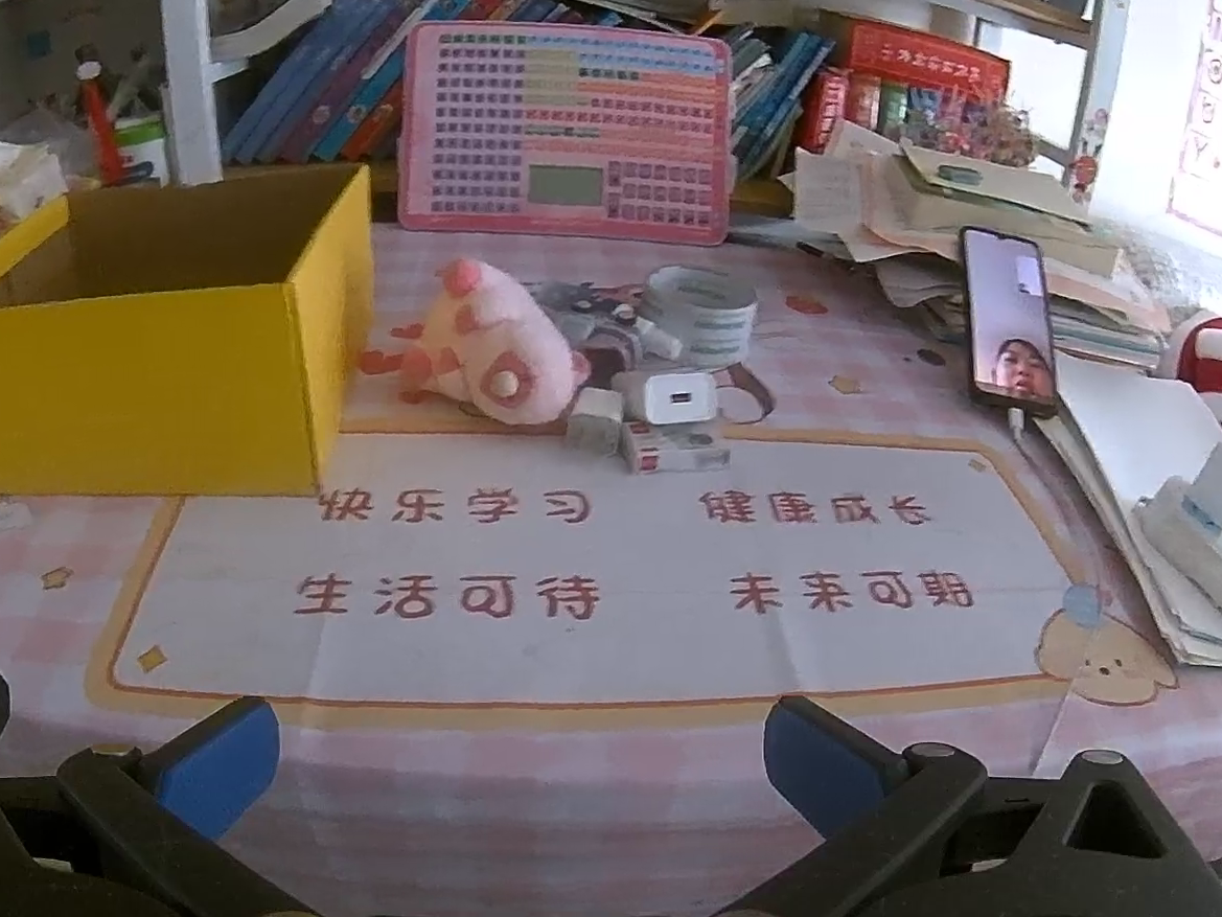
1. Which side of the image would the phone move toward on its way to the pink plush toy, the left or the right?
left
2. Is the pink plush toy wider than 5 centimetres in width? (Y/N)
Y
